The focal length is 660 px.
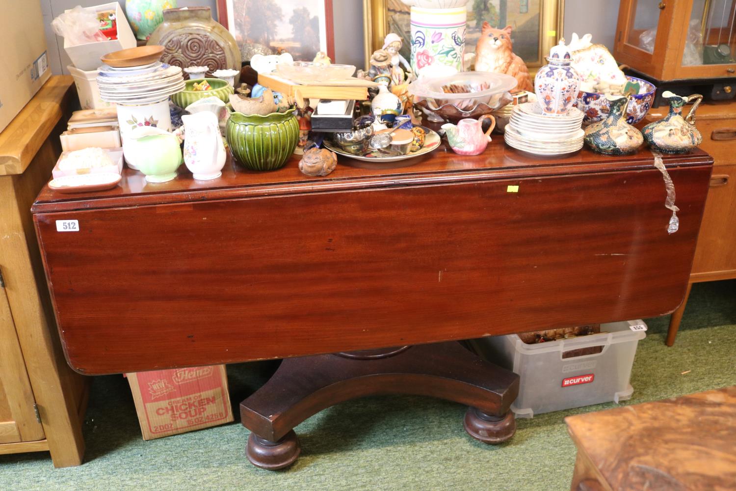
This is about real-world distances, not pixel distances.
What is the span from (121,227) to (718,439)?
3.84 ft

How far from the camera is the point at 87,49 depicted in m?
1.62

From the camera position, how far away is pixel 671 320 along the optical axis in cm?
219

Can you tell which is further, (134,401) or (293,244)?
(134,401)

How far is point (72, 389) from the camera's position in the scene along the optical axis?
177 cm

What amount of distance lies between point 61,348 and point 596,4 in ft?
6.09

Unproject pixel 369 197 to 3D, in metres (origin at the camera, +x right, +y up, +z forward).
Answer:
(0.00, 0.11, 1.44)

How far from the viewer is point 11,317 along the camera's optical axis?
157cm

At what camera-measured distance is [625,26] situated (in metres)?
2.03

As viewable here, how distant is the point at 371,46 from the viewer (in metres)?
1.92

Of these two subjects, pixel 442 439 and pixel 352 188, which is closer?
pixel 352 188

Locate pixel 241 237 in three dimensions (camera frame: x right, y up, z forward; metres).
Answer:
(-0.28, 0.02, 1.44)

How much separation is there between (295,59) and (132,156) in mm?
676

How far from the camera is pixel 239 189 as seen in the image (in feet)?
4.61

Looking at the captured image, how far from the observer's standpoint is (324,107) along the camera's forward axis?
1538mm

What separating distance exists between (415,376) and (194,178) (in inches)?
33.1

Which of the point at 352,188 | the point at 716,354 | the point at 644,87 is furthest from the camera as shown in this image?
the point at 716,354

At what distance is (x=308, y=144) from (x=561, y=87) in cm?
60

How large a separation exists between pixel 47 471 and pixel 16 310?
1.61 ft

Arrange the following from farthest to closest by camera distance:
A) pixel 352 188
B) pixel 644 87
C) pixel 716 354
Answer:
pixel 716 354
pixel 644 87
pixel 352 188

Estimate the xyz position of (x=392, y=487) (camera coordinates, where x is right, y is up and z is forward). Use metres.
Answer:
(0.06, -0.63, 1.71)

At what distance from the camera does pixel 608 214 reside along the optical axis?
1544 mm

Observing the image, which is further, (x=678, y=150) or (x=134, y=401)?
(x=134, y=401)
